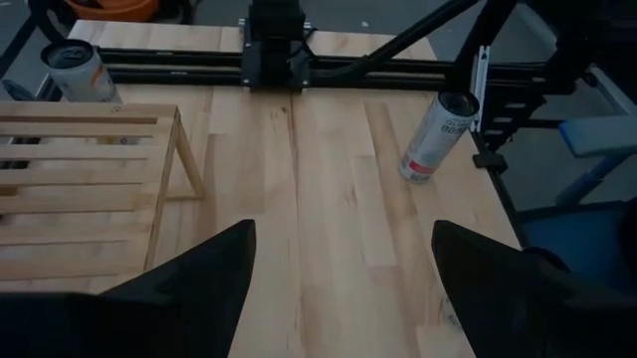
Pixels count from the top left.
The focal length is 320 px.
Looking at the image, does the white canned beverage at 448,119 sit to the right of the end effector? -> Yes.
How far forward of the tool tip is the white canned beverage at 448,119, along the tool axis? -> 31.0 centimetres.
